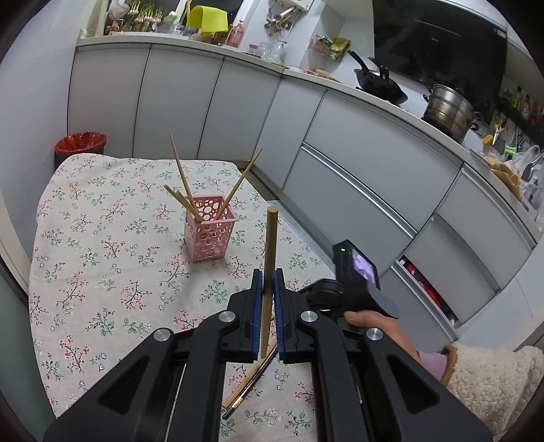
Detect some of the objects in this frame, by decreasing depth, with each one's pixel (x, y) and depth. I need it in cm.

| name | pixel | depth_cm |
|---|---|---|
| glass cup | [264, 49] | 116.8 |
| black frying pan | [379, 85] | 78.7 |
| pink plastic basket | [209, 239] | 35.1 |

